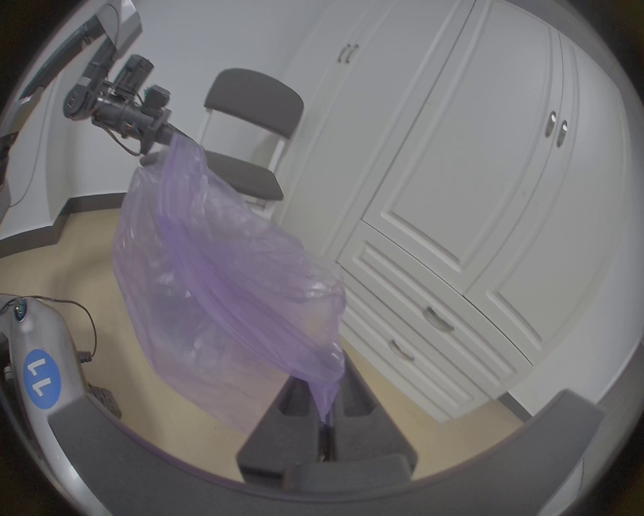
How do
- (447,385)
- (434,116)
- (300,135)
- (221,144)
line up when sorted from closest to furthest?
(434,116), (447,385), (300,135), (221,144)

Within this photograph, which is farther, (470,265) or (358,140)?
(358,140)

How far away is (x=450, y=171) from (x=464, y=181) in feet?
0.15

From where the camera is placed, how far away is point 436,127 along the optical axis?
0.38m

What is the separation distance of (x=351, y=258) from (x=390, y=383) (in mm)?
534

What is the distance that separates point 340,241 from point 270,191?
31.6 cm

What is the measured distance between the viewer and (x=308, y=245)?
0.73 m

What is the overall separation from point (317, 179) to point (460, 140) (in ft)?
1.66

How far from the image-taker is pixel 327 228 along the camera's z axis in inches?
26.02

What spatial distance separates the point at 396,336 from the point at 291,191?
2.356 ft

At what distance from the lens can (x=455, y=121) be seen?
0.34 metres

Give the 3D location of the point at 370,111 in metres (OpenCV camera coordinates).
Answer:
(0.170, -0.505, 0.476)

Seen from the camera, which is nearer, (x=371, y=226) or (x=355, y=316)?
(x=371, y=226)

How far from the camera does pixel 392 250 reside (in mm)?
523

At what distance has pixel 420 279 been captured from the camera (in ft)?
1.58

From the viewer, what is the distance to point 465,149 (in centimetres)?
34.7

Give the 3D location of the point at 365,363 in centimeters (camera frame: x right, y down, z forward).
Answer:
(18.1, 42.5, 63.3)

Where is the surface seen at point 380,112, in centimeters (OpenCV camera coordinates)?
(19.6, -48.8, 45.9)

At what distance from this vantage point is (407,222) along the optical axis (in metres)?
0.49

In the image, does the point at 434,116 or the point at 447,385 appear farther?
the point at 447,385

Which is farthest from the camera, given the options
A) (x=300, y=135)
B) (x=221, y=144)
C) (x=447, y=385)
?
(x=221, y=144)

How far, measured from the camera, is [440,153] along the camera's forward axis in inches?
15.38

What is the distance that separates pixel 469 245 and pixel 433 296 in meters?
0.18
